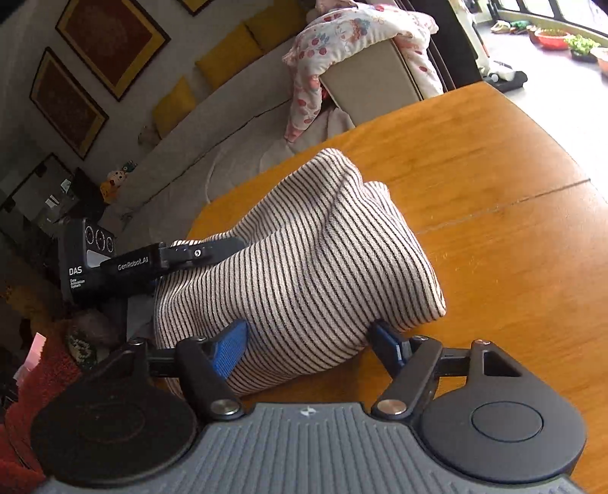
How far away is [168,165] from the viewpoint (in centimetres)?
174.4

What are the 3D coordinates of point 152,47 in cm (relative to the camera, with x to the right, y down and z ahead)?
(-101.5, -137.0, 125.3)

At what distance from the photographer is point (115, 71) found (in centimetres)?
136.0

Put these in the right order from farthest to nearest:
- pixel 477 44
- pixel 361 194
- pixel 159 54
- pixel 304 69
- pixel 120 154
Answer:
1. pixel 120 154
2. pixel 159 54
3. pixel 477 44
4. pixel 304 69
5. pixel 361 194

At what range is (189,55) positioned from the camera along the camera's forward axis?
131.4 cm

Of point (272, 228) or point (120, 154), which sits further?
point (120, 154)

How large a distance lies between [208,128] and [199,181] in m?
0.586

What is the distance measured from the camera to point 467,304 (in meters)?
0.158

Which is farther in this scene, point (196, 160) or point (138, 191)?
point (138, 191)

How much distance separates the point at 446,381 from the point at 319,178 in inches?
5.46

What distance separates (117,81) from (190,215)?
1452 mm

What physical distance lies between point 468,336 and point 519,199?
12.0cm

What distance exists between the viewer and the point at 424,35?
54.8cm

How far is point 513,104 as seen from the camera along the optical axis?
23.7 centimetres

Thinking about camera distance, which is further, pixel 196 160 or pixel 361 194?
pixel 196 160

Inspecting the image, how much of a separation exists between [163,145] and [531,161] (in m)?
2.010

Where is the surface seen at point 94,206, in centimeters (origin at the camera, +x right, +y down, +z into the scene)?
(-206.1, -49.6, 213.6)

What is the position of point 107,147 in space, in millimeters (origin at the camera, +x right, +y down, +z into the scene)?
(-1745, -956, 1875)

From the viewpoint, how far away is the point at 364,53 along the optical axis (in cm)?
59.5

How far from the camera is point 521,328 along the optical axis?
0.416ft

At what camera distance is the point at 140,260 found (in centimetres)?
18.7

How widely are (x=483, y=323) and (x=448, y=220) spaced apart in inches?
3.70

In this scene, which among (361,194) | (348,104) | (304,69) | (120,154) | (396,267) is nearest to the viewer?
(396,267)
